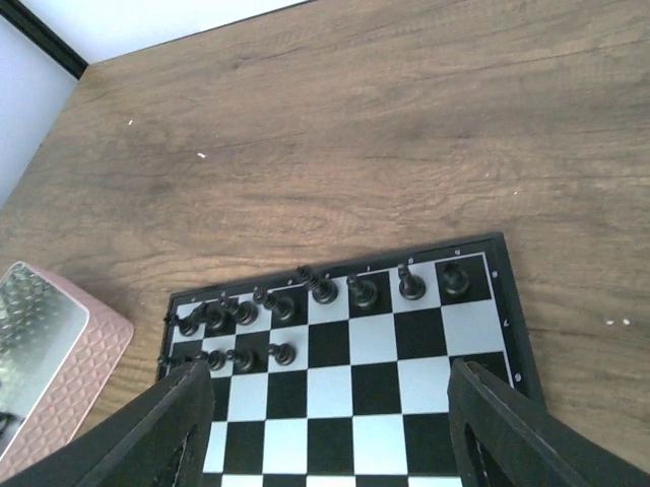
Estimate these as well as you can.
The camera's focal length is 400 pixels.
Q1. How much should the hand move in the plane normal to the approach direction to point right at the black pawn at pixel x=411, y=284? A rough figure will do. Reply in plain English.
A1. It's 5cm right and 6cm down.

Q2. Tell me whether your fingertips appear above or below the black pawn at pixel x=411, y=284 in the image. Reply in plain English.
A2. In the image, the fingertips are below the black pawn at pixel x=411, y=284.

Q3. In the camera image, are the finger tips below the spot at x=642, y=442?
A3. No.

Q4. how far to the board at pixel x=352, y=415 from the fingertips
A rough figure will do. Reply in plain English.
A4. The fingertips are 17cm from the board.

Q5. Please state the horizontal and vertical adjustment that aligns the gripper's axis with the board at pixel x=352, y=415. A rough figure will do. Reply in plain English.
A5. It's 2cm right and 13cm down in the gripper's frame.

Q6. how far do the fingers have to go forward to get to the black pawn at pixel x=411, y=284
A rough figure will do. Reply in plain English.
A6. About 15cm, forward only.

